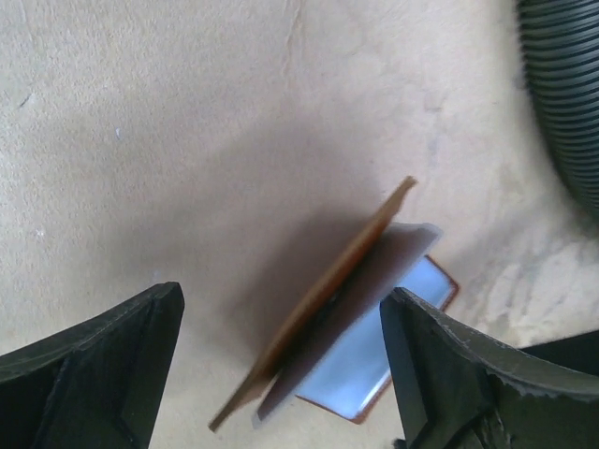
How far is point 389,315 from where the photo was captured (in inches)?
5.30

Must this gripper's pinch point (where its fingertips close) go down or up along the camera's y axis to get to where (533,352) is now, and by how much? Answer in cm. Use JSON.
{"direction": "down", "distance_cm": 2.8}

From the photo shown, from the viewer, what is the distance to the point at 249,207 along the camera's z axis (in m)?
0.176

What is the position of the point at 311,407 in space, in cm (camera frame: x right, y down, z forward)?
(0.6, 10.3, 22.5)

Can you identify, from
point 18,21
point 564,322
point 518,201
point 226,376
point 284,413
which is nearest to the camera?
point 18,21

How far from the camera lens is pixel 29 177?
0.138 m

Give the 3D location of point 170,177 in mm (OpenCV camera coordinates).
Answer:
(-51, -19, 159)

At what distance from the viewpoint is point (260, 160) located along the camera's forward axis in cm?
17.3

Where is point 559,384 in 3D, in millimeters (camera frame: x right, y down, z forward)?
(42, 26, 64)

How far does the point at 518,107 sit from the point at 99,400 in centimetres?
24.8

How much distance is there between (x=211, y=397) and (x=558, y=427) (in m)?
0.173

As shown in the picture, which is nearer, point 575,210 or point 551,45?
point 551,45

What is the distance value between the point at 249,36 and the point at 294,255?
9.7 centimetres

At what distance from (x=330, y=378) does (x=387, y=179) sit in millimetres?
108

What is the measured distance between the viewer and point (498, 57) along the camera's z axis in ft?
0.704

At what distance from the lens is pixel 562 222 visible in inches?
11.07

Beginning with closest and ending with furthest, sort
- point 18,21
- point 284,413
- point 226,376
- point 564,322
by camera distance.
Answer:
point 18,21
point 226,376
point 284,413
point 564,322

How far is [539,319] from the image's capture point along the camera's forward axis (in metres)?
0.303

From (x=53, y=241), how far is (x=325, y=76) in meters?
0.127

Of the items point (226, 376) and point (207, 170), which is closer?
point (207, 170)

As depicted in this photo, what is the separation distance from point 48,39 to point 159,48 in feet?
0.114

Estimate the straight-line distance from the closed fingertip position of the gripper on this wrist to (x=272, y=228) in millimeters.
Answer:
43

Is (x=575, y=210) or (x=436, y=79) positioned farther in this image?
(x=575, y=210)

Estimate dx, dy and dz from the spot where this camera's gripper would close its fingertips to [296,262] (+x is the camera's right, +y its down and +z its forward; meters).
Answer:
(0.005, -0.007, 0.046)

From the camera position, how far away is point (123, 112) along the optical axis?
14.6 centimetres

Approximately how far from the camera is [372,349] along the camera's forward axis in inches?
8.65

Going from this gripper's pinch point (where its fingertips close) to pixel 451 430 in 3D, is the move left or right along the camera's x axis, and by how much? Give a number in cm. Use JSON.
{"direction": "right", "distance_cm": 3.9}
